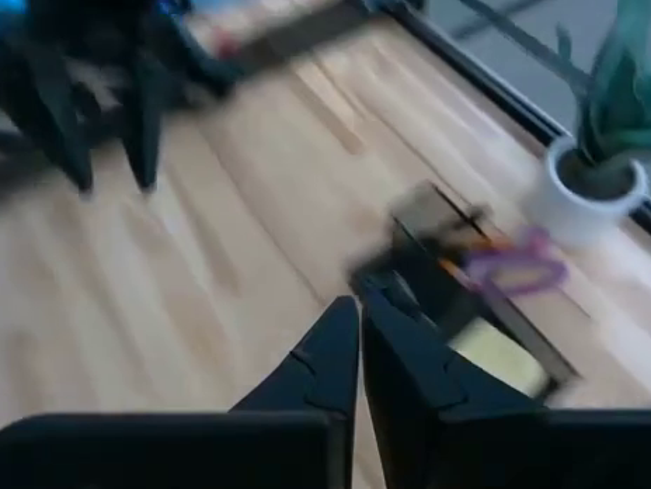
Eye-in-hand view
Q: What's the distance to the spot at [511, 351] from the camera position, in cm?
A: 44.1cm
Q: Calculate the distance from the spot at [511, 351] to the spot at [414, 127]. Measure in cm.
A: 30.2cm
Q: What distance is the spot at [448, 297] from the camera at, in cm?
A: 43.9cm
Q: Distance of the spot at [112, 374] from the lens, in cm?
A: 45.2cm
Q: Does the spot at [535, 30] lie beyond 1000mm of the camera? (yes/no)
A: yes
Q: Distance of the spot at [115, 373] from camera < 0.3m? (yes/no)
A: no
